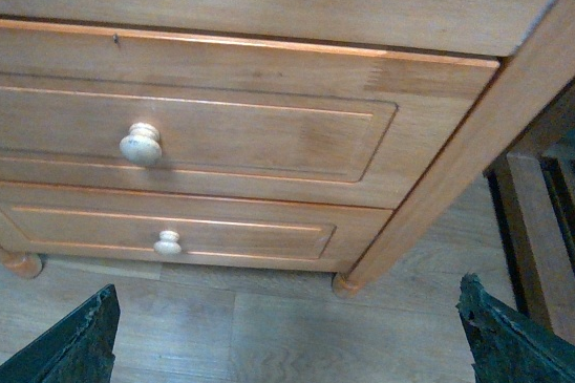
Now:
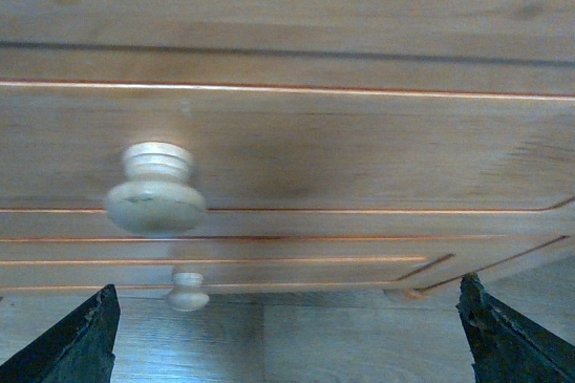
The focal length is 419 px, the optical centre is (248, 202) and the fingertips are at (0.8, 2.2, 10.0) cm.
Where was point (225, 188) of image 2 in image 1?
[175, 152]
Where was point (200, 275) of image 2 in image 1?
[177, 233]
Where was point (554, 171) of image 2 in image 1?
[332, 150]
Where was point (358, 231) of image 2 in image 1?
[259, 193]
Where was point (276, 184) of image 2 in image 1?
[200, 151]
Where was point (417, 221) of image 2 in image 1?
[288, 187]
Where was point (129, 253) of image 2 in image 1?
[131, 206]
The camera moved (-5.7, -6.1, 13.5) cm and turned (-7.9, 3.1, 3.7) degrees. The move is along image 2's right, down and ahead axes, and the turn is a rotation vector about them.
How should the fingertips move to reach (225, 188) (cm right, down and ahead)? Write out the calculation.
In image 1: (175, 152)
Lens distortion: small
With the camera's turn undone = (175, 152) rotated by (7.9, -3.1, -3.7) degrees = (144, 97)
Parallax in y = 97 - 188 = -91 px
Pixels from centre = 97 - 202 = -105 px
Depth = (focal length · move down - pixels from centre · move ahead) / parallax = (419 · (-6.1) - (-105) · 13.5) / (-91) = (-2555.9 - (-1417.5)) / (-91) = -1138.4 / (-91) = 12.5 cm
Right of the camera = (x - centre x) · depth / focal length = (225 - 248) · 12.5 / 419 = -0.7 cm
Down from the camera = (y - centre y) · depth / focal length = (188 - 202) · 12.5 / 419 = -0.4 cm
From the fingertips = (right, down, depth) - fingertips = (-0.7, -0.4, 12.5) - (0.8, 2.2, 10.0) = (-1.5, -2.6, 2.5) cm
Between the fingers? no
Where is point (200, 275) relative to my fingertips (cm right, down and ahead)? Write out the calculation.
In image 1: (177, 233)
Lens distortion: small
With the camera's turn undone = (177, 233) rotated by (7.9, -3.1, -3.7) degrees = (154, 180)
Parallax in y = 180 - 275 = -95 px
Pixels from centre = 180 - 202 = -22 px
Depth = (focal length · move down - pixels from centre · move ahead) / parallax = (419 · (-6.1) - (-22) · 13.5) / (-95) = (-2555.9 - (-297)) / (-95) = -2258.9 / (-95) = 23.8 cm
Right of the camera = (x - centre x) · depth / focal length = (200 - 248) · 23.8 / 419 = -2.7 cm
Down from the camera = (y - centre y) · depth / focal length = (275 - 202) · 23.8 / 419 = 4.1 cm
From the fingertips = (right, down, depth) - fingertips = (-2.7, 4.1, 23.8) - (0.8, 2.2, 10.0) = (-3.5, 1.9, 13.8) cm
Between the fingers? no
